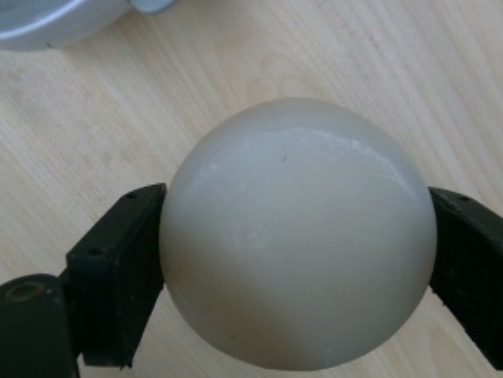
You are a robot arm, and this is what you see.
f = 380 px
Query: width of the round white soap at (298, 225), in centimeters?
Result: 6.0 cm, roughly.
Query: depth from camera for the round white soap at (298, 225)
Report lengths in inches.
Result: Approximately 3.1 in.
